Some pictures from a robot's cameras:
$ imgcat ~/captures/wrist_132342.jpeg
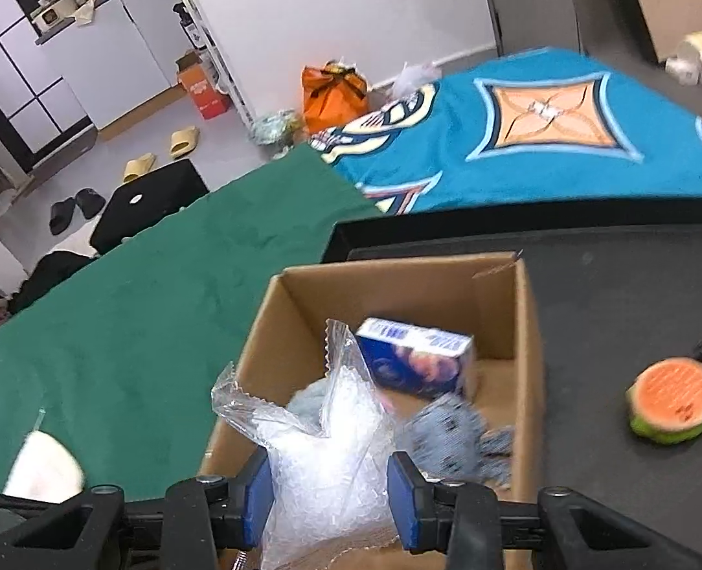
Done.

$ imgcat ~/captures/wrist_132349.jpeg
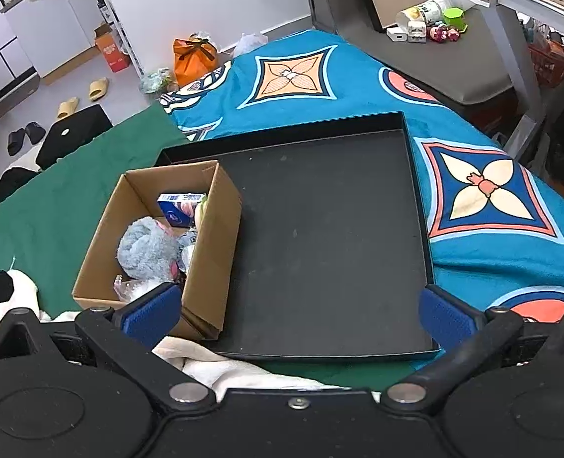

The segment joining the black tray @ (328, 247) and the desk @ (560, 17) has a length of 40.6 centimeters.
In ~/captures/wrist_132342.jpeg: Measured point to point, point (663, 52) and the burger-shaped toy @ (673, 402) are 64.4 centimeters apart.
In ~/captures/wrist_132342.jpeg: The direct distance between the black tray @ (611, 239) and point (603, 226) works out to 1.4 centimeters.
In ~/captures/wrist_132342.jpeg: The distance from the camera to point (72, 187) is 218.9 centimeters.
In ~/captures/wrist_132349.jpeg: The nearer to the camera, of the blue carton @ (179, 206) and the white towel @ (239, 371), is the white towel.
